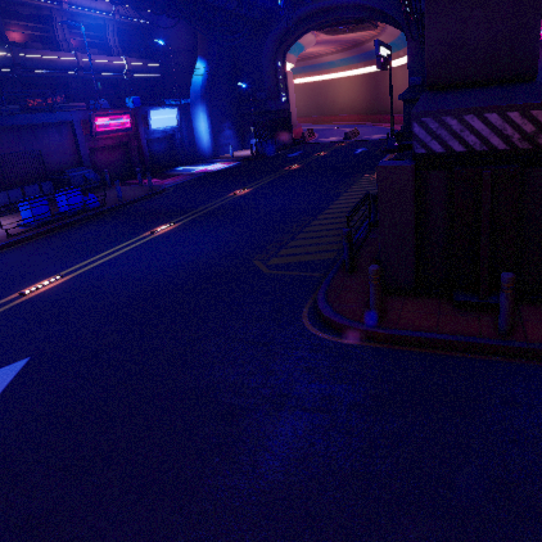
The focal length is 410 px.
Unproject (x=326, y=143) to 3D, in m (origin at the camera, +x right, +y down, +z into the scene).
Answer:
(5.72, -13.01, 39.96)

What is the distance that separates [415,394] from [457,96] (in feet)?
17.8

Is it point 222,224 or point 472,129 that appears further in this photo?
point 222,224

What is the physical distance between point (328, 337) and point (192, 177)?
22085 millimetres

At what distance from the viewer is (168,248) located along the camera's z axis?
45.6 ft

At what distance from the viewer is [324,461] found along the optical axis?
5.29 meters

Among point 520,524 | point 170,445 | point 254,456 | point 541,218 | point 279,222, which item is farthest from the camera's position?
point 279,222

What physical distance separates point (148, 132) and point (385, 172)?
27.4m

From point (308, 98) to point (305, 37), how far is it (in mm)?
34661

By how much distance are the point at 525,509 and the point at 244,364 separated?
4421 mm

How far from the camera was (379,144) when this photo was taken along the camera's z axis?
34.6 metres

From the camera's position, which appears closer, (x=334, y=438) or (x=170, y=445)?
(x=334, y=438)

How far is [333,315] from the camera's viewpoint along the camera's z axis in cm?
807

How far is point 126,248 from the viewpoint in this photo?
1445 cm

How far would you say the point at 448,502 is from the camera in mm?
4533

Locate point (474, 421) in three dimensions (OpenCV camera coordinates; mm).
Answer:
(2697, 1961, 5427)

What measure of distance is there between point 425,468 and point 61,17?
122ft

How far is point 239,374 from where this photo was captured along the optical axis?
714cm

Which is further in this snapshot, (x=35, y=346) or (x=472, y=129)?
(x=35, y=346)

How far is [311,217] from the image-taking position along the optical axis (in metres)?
15.3

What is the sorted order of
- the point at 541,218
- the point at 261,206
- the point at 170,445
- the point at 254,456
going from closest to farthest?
the point at 254,456, the point at 170,445, the point at 541,218, the point at 261,206

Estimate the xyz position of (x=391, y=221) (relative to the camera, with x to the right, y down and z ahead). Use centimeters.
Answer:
(243, -101, 799)

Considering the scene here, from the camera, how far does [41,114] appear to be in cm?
2342
